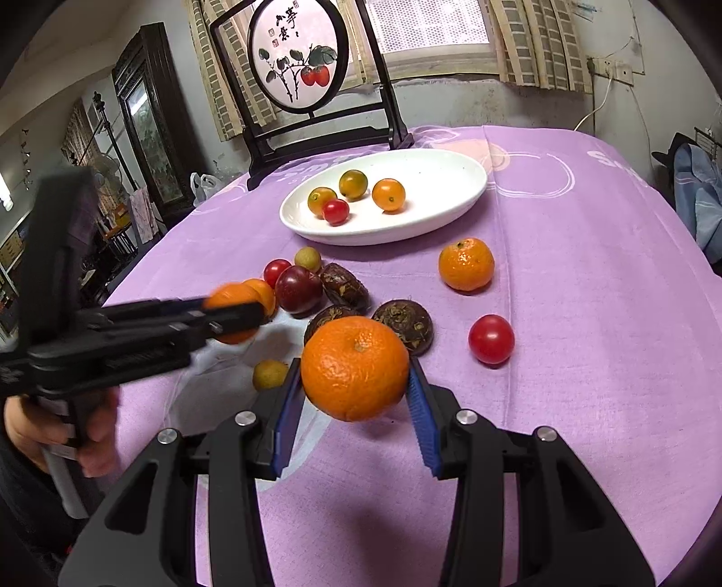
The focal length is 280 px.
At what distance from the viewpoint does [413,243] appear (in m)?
0.26

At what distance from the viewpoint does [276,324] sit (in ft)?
0.74

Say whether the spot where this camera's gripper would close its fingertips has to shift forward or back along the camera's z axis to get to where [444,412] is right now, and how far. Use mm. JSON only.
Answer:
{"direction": "back", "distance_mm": 47}

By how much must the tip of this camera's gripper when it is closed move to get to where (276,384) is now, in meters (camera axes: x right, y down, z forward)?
(-0.052, 0.020, 0.036)

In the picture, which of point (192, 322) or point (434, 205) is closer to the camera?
point (192, 322)

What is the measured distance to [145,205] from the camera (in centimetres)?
146.0

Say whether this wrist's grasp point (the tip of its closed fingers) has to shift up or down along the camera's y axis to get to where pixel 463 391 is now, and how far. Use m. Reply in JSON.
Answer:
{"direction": "down", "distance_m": 0.019}

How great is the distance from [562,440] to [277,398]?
0.312ft

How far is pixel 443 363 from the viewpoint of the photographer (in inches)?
6.39

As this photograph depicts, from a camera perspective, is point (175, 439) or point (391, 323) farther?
point (391, 323)

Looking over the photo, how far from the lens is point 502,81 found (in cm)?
60.9

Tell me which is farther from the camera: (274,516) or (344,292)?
(344,292)

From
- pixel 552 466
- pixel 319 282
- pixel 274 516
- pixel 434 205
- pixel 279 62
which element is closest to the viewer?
pixel 552 466

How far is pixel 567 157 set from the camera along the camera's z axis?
295 millimetres

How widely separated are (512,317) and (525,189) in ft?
0.64

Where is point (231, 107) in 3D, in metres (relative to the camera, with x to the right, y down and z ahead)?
(-0.547, -0.812, 0.908)

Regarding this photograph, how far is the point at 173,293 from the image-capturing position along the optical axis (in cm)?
32.1

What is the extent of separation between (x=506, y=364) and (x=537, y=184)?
0.25 metres

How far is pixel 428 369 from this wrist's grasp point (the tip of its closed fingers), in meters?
0.05

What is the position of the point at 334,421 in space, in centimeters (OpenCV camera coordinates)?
(-1.4, 7.6, 15.3)

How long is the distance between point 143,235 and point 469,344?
2229mm

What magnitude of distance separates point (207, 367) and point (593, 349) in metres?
0.29

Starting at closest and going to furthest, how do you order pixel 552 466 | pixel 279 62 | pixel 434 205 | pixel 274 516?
pixel 552 466 → pixel 274 516 → pixel 434 205 → pixel 279 62

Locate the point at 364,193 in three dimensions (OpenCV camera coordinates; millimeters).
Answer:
(9, -137, 360)

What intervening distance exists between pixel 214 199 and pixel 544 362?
66.5 cm

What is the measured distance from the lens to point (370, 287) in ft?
0.76

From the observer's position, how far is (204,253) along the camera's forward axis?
0.37m
